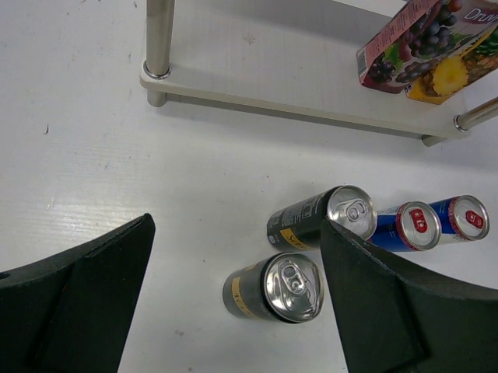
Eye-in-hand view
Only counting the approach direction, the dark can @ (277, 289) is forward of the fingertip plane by 1.0 centimeters.
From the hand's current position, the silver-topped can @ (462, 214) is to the right.
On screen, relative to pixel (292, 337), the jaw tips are higher.
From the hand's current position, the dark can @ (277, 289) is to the right.
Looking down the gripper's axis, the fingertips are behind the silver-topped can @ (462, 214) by 11.3 centimeters.
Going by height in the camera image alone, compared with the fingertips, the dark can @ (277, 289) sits lower.
